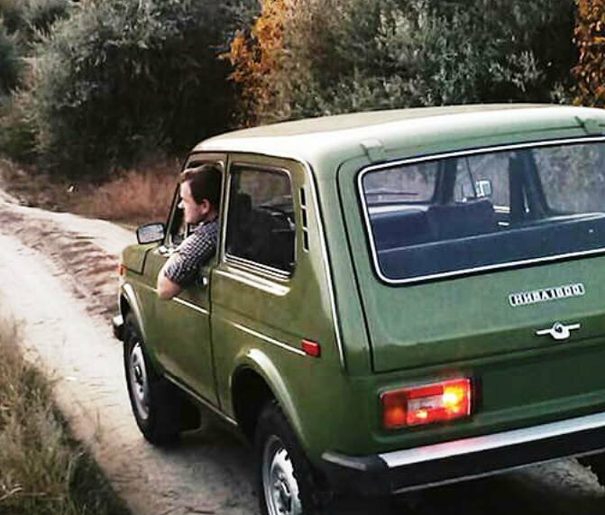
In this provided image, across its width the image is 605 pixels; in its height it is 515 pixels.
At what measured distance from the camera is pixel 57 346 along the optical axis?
10057mm

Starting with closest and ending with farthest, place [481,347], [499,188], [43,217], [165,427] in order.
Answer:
[481,347], [499,188], [165,427], [43,217]

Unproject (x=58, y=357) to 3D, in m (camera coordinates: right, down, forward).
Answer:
(-2.08, 0.85, 9.62)

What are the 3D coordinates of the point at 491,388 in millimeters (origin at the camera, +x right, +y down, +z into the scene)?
(697, 480, 4206)

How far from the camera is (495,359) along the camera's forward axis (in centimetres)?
417

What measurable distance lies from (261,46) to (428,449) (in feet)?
68.3

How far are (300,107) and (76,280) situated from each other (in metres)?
7.25

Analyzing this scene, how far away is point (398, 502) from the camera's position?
15.9ft

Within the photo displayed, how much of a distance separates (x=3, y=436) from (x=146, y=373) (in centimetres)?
130

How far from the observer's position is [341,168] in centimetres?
438

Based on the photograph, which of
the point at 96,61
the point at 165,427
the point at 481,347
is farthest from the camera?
the point at 96,61

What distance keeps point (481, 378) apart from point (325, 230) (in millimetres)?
795

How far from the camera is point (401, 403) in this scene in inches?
161

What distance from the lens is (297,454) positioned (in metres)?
4.47

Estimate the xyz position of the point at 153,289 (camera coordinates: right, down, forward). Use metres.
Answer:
(-0.86, 0.19, 6.51)

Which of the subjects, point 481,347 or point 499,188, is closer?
point 481,347

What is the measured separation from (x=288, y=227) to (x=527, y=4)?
12.3m

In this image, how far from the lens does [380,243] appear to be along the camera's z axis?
14.1ft

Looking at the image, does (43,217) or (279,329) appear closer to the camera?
(279,329)

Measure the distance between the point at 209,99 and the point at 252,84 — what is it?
2124mm

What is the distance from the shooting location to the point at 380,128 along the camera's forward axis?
4642mm

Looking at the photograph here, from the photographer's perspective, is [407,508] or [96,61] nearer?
[407,508]

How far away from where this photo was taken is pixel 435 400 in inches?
163
